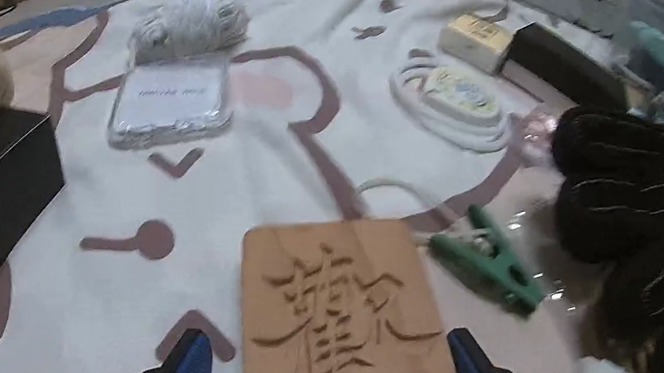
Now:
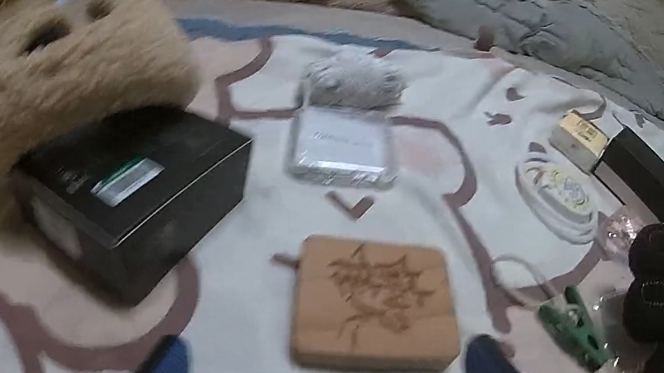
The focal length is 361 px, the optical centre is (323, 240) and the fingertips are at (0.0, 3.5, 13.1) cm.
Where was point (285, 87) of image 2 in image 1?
[119, 55]
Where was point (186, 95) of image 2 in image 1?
out of view
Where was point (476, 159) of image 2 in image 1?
[338, 78]
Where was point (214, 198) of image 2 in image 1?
[10, 194]
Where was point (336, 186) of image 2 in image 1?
[160, 145]
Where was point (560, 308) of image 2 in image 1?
[462, 236]
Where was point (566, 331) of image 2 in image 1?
[474, 267]
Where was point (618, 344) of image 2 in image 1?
[558, 269]
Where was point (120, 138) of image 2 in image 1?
out of view
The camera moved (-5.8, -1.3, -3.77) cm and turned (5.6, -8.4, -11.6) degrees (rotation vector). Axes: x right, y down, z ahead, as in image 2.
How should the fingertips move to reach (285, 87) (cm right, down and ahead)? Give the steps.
Match in image 1: (119, 55)
Lens distortion: too large to triangulate
Depth: about 27.6 cm
Right of the camera: about -3.2 cm
Down from the camera: about -12.6 cm
From the fingertips = (right, down, depth) - fingertips = (-3.2, -12.6, 27.6) - (0.0, 3.5, 13.1) = (-3.2, -16.1, 14.5) cm
Between the fingers? no
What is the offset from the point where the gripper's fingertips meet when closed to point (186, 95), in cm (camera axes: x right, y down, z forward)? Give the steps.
Match in image 1: out of view, so can't triangulate
Depth: about 17.3 cm
Right of the camera: about -7.4 cm
Down from the camera: about -7.9 cm
From the fingertips = (right, down, depth) - fingertips = (-7.4, -7.9, 17.3) - (0.0, 3.5, 13.1) = (-7.4, -11.4, 4.2) cm
Between the fingers? no
